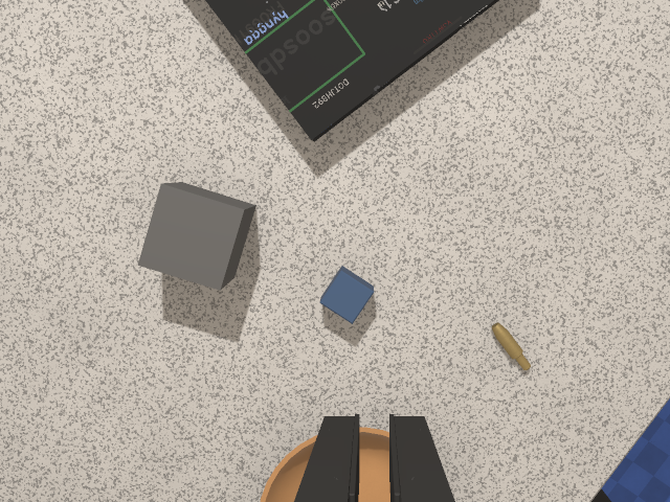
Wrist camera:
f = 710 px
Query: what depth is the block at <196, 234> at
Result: 38.1 cm
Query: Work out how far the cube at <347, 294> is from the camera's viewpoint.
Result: 40.6 cm
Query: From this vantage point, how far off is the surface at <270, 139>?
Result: 41.9 cm
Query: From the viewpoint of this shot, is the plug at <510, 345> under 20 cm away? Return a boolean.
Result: False
